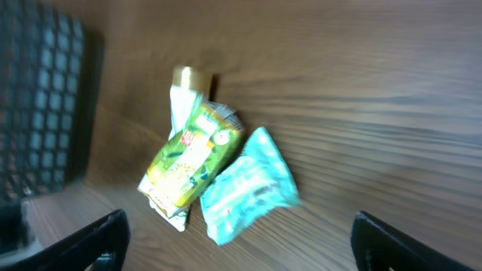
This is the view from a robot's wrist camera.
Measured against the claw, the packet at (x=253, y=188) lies right.
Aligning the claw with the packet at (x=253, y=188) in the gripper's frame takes 0.014 m right and 0.076 m down.
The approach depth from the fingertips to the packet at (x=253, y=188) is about 0.124 m.
